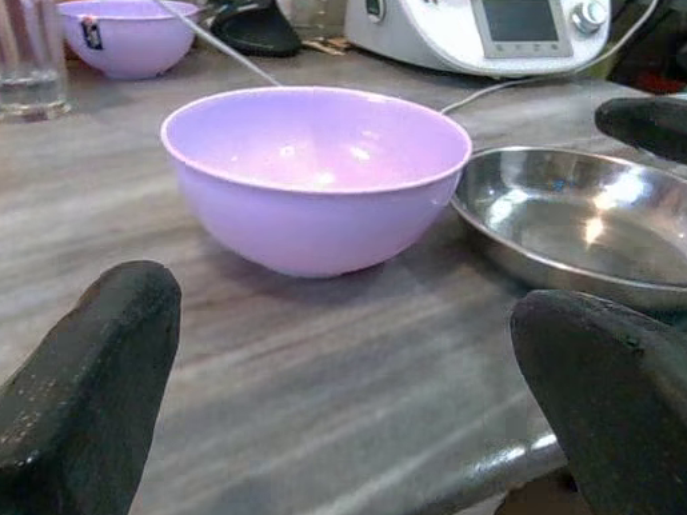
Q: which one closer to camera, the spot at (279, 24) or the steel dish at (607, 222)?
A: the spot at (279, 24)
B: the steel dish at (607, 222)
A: B
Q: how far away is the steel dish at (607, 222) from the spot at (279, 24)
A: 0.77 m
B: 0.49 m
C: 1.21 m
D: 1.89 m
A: B
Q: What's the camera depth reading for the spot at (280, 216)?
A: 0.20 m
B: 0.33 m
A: A
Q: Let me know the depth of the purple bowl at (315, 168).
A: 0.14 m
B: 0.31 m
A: B
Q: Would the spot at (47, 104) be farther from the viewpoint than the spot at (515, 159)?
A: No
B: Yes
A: B
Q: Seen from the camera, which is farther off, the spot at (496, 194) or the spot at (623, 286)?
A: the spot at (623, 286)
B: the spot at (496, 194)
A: B
